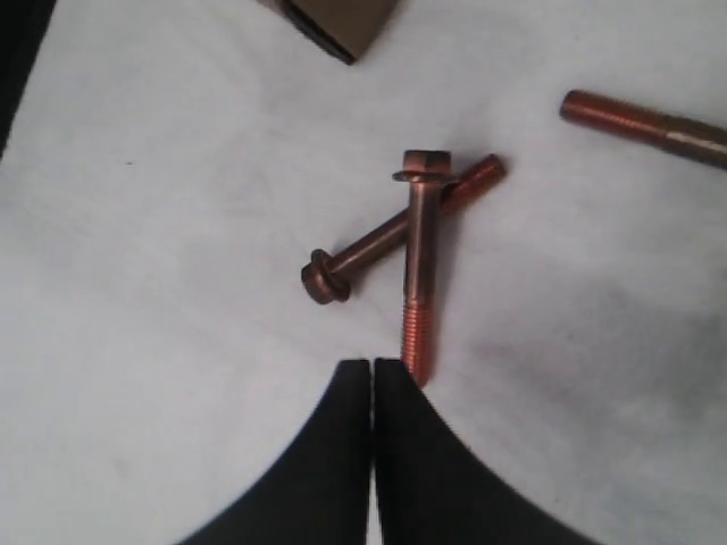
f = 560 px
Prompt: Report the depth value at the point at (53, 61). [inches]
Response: 10.4 in, roughly.

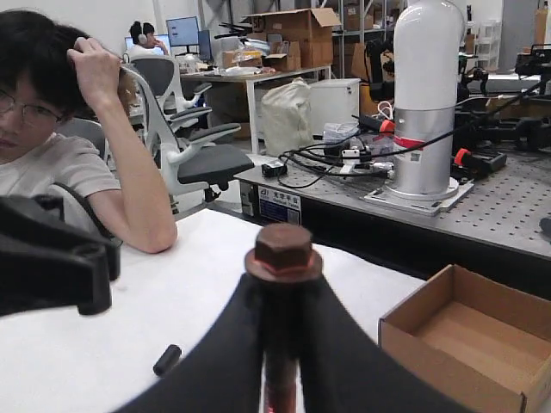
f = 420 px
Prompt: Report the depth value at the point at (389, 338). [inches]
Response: 17.5 in, roughly.

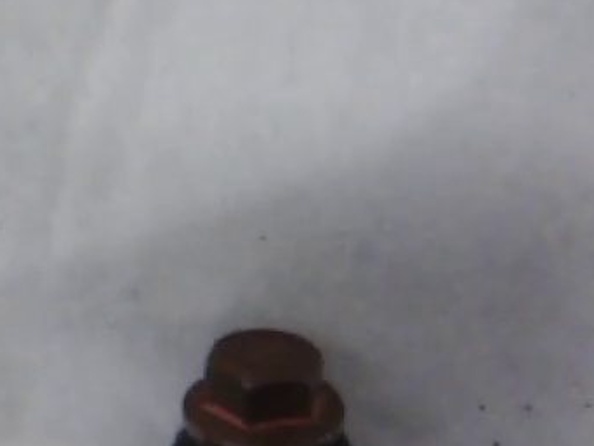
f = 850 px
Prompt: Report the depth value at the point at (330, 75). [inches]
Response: 4.5 in, roughly.

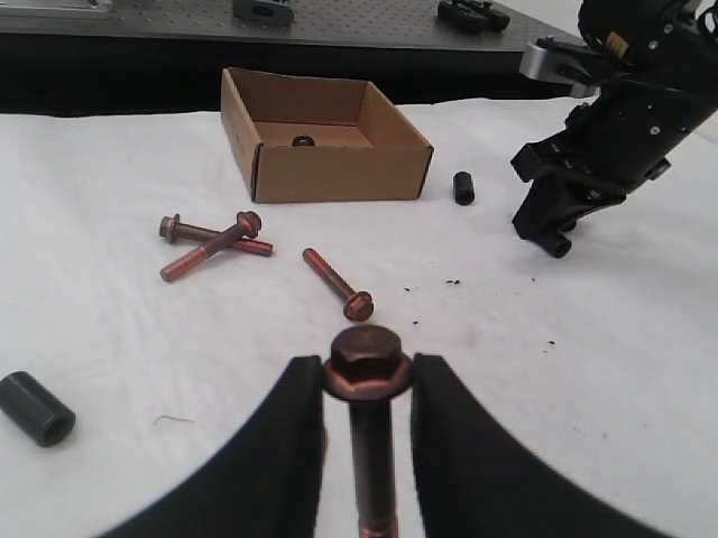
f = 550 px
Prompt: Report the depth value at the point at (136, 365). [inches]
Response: 11.0 in, roughly.

